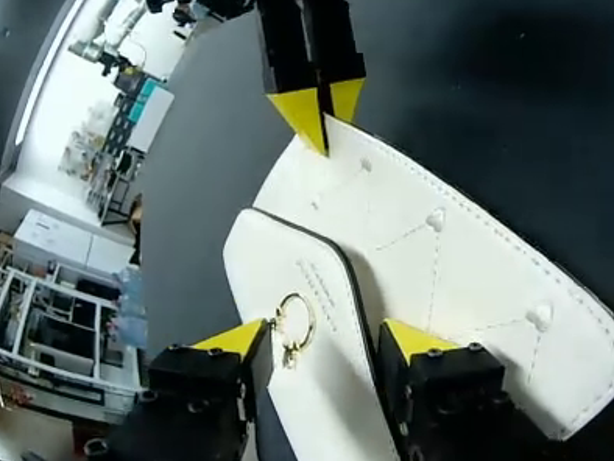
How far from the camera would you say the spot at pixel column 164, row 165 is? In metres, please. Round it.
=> about 0.87 metres
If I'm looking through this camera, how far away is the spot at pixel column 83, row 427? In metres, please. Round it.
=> about 2.37 metres
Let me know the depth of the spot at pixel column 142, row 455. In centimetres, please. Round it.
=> about 5 centimetres
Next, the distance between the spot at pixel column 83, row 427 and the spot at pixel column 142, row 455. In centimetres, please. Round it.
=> about 385 centimetres
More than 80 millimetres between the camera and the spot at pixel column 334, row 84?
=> yes
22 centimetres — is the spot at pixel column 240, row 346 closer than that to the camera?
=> yes
